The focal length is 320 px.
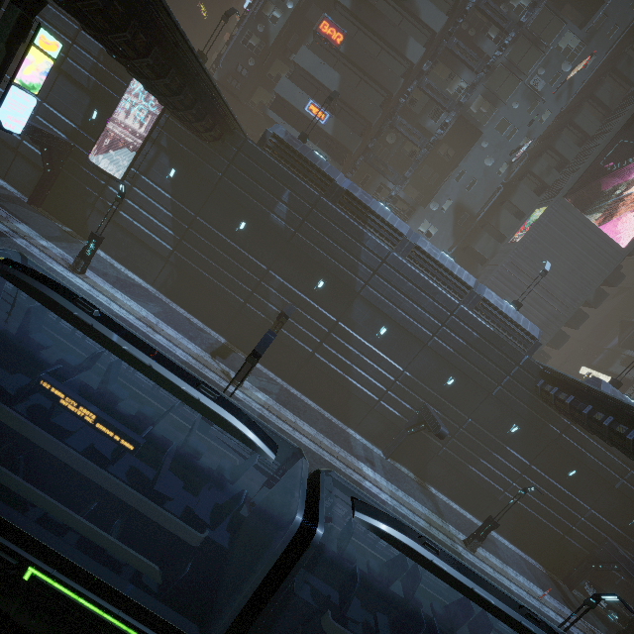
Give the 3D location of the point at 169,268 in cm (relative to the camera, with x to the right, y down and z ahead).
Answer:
(-1029, -336, 2217)

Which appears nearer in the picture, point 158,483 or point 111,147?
point 158,483

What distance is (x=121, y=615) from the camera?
5434 millimetres

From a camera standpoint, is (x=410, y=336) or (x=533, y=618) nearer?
(x=533, y=618)

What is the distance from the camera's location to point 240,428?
19.7ft

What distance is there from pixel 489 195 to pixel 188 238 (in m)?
29.4

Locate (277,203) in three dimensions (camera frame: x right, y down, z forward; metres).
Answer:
(-2.60, -7.53, 21.03)

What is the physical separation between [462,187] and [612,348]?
38.3 m

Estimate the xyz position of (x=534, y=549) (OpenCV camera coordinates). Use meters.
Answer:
(17.05, 18.22, 24.86)

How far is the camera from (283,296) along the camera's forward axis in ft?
73.0

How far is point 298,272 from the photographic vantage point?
21.9 metres

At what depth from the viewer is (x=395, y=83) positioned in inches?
1115

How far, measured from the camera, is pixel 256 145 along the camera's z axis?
20.9 metres

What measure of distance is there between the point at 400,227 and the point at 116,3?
56.5 ft

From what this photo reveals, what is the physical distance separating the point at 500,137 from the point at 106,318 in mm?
38234

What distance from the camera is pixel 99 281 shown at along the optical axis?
18.2 m

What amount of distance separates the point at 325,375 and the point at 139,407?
43.5ft

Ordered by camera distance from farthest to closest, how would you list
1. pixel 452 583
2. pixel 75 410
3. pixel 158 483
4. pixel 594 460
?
1. pixel 594 460
2. pixel 452 583
3. pixel 158 483
4. pixel 75 410

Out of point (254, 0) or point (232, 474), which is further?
point (254, 0)

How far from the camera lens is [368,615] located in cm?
681

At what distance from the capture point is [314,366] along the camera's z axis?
22.8m

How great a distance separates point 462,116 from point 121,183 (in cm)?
3164

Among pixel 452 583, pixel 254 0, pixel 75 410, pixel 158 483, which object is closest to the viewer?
pixel 75 410
